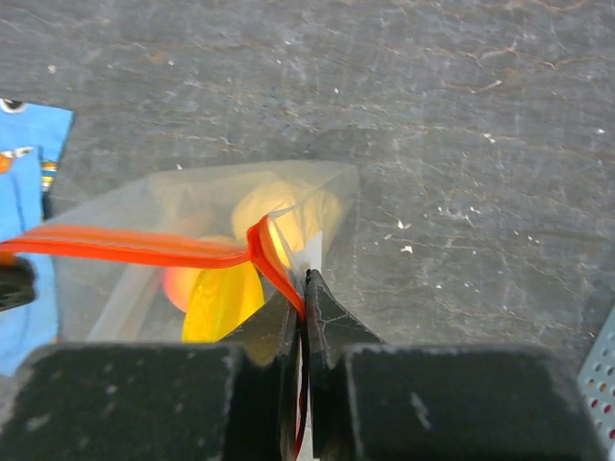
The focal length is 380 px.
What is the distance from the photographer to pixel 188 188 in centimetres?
39.4

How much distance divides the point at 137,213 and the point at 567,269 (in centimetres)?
43.2

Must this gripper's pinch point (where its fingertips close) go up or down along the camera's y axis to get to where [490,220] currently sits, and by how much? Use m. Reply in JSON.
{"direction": "up", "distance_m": 0.028}

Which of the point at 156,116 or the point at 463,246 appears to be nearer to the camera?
the point at 463,246

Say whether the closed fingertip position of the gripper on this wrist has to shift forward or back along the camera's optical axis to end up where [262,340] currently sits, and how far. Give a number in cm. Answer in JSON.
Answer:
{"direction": "back", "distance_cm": 7.0}

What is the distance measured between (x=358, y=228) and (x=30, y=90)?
408mm

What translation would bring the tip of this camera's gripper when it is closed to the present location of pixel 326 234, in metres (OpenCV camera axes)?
(0.021, -0.014, 0.227)

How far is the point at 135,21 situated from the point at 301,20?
0.193 metres

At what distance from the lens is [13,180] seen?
0.402m

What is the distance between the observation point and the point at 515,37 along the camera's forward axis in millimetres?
392

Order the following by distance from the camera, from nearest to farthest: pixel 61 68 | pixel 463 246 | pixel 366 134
pixel 463 246
pixel 366 134
pixel 61 68

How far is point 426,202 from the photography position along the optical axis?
1.226 feet

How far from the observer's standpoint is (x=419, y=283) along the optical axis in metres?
0.362

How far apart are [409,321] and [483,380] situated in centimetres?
34.3

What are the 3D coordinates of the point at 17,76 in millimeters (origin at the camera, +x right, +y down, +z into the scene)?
(-338, -181, 433)

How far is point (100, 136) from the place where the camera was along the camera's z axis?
0.413 meters

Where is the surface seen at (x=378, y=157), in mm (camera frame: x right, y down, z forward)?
(73, -77, 384)

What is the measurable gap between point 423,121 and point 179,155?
0.853 ft

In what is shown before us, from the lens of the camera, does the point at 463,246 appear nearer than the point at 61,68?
Yes

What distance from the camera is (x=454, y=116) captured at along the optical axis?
0.385 metres

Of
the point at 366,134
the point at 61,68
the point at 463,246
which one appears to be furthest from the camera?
the point at 61,68

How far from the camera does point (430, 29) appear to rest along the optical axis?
1.317ft

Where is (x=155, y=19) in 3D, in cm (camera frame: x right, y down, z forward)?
(-17.6, -24.6, 43.0)

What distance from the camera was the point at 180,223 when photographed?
15.35 inches

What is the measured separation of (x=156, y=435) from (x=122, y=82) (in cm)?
47.6

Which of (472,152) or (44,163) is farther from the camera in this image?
(44,163)

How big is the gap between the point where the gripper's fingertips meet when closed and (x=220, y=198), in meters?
0.261
